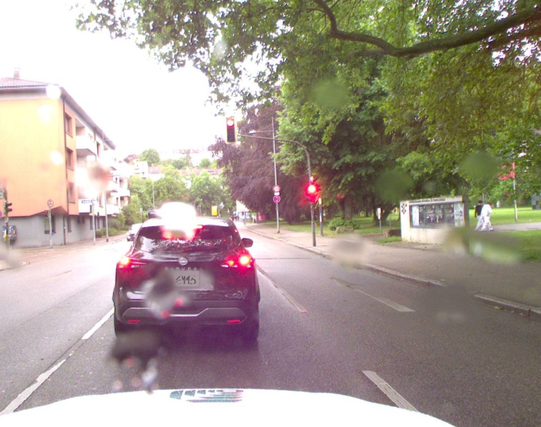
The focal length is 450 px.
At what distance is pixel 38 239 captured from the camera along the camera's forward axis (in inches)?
1251

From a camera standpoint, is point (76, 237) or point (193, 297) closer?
point (193, 297)

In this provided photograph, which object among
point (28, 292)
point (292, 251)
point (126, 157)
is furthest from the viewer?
point (126, 157)

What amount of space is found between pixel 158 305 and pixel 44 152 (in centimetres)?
3142

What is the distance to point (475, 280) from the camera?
10110mm

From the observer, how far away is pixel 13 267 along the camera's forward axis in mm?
17192

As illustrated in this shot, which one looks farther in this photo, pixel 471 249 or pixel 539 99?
pixel 539 99

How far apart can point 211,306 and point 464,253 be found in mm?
11900

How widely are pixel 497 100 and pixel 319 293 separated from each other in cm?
1313

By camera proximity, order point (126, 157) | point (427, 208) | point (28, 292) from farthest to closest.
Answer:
point (126, 157) > point (427, 208) > point (28, 292)

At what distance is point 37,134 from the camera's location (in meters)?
31.5

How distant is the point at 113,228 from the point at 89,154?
460 inches

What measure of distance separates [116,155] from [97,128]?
1567 cm

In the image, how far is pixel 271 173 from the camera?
142 feet

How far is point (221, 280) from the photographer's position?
520cm

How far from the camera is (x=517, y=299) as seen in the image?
325 inches

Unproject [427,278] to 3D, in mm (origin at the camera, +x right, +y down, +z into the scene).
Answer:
(3408, 1475, 10901)

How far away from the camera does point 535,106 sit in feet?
74.1

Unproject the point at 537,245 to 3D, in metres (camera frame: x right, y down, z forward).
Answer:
(7.80, 0.98, 15.07)

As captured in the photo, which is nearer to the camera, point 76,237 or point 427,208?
point 427,208

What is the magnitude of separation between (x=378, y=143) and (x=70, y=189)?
26.2 metres

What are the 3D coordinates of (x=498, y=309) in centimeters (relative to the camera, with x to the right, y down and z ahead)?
(360, 155, 802)

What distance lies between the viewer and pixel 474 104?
1781 cm
